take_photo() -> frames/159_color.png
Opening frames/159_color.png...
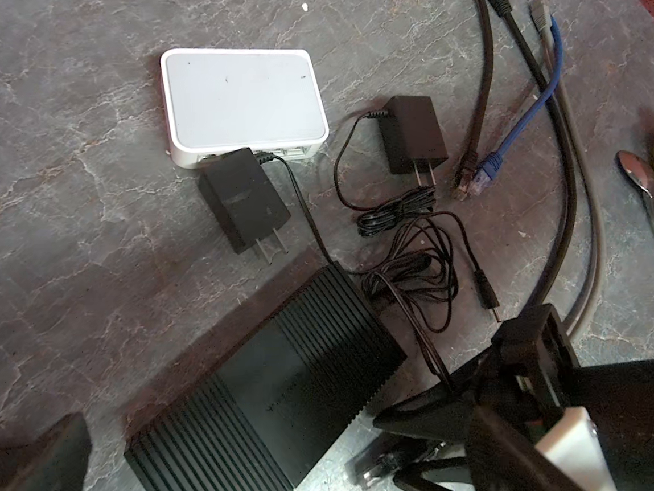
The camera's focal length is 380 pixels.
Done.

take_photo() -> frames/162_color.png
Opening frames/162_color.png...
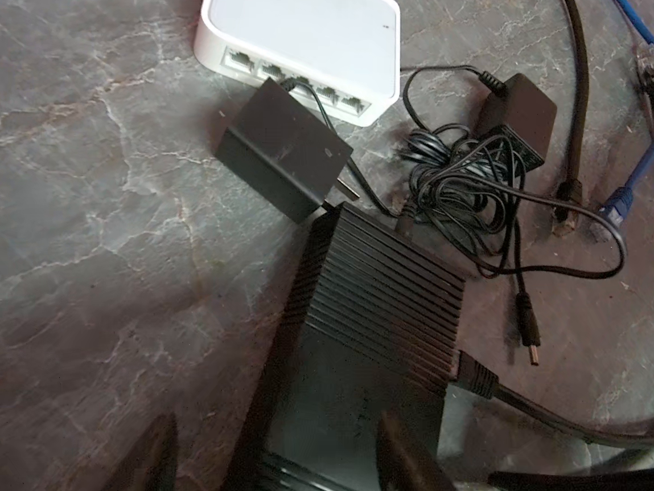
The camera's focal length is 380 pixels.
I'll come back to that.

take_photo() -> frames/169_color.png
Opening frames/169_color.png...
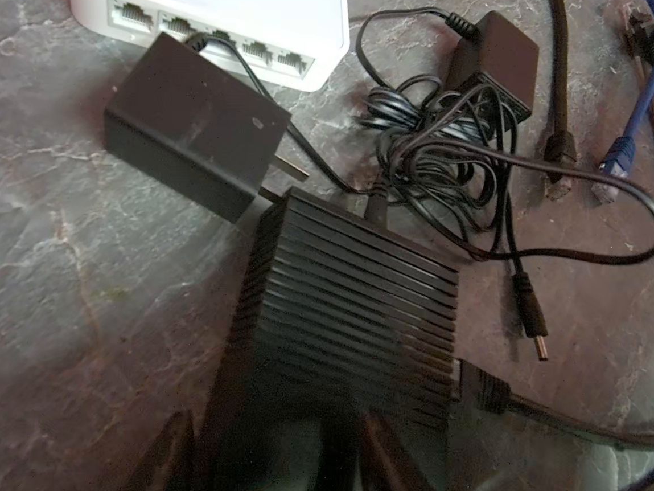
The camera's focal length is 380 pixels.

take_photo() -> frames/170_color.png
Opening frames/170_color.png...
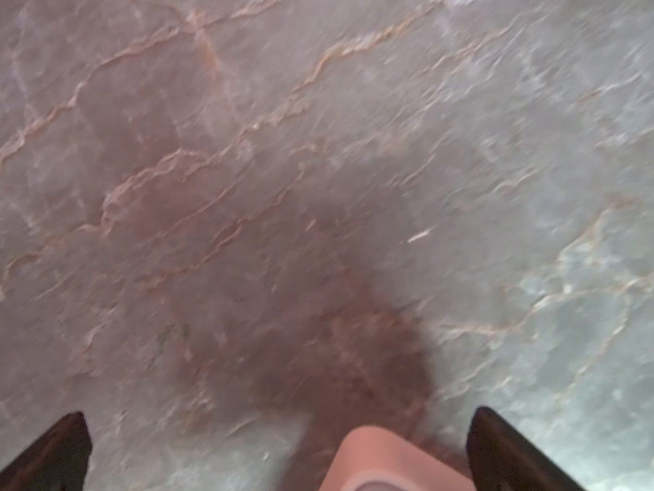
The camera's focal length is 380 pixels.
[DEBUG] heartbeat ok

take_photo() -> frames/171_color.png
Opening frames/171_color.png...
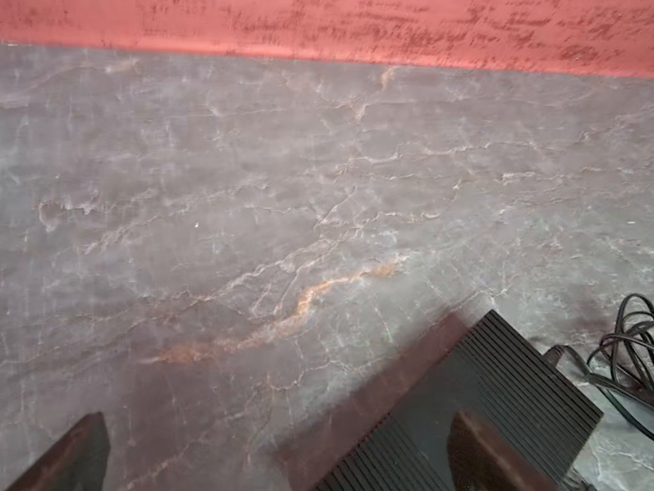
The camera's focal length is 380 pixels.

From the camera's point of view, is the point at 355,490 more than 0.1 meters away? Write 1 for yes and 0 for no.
1

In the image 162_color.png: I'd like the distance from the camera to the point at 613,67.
0.363 meters

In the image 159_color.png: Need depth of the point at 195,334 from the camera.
0.215 meters

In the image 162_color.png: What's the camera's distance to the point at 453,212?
0.219 meters

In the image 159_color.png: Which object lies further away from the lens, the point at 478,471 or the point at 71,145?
the point at 71,145

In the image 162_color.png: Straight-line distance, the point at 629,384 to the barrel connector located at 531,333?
0.086 meters

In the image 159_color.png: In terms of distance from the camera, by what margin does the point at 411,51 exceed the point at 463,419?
0.152 meters

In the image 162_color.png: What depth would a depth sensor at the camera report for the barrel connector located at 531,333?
0.220 meters

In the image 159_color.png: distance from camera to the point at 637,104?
0.445 meters

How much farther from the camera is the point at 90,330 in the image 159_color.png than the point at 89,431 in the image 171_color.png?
0.110 meters

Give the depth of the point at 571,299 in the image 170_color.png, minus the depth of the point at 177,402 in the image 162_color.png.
-0.020 meters

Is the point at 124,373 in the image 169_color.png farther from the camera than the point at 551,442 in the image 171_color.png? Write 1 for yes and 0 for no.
0

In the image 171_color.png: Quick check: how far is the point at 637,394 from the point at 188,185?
0.307 meters

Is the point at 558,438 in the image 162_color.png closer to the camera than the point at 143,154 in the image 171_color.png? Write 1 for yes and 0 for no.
1

